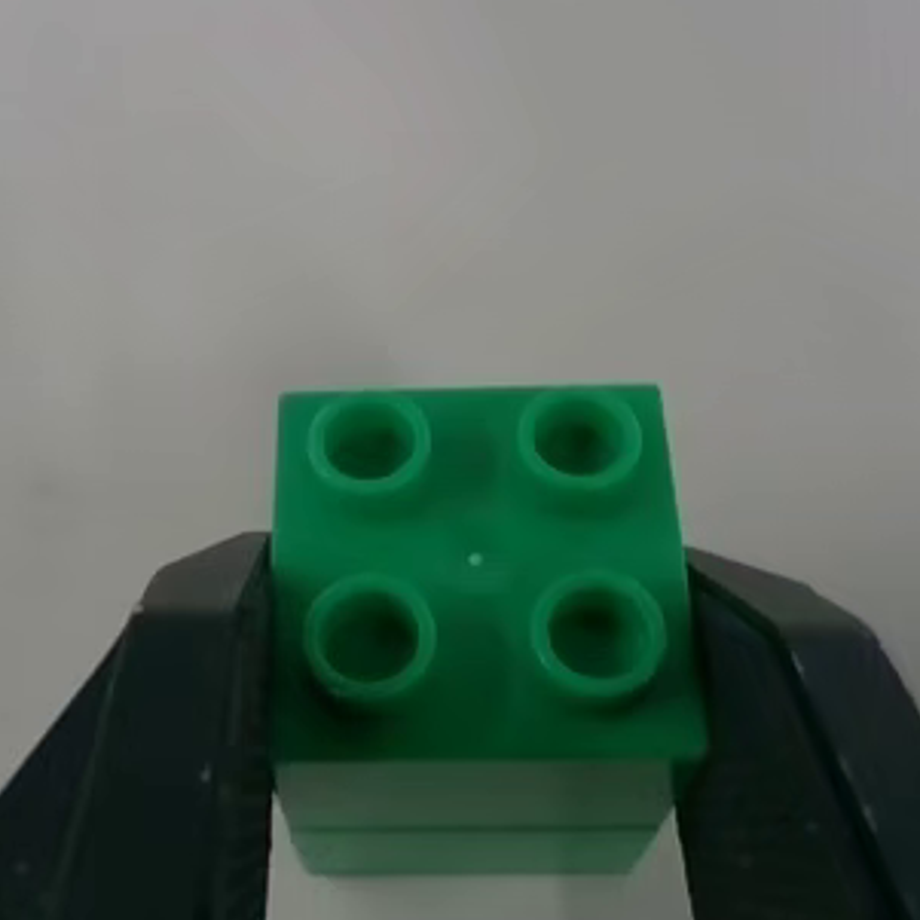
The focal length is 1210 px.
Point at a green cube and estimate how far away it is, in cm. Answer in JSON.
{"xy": [487, 698], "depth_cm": 8.6}
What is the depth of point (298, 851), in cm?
10.6
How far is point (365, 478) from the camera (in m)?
0.098
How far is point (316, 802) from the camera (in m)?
0.094
